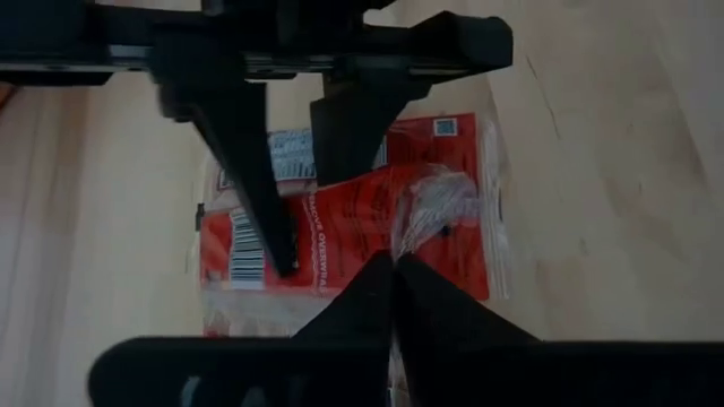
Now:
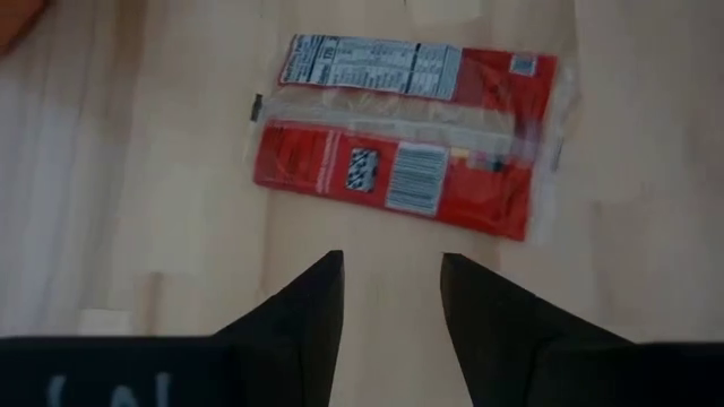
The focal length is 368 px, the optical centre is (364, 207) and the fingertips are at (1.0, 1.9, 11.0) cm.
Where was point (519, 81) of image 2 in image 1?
[446, 143]
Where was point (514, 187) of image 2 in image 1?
[466, 247]
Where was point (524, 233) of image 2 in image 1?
[488, 289]
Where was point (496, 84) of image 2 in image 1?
[425, 150]
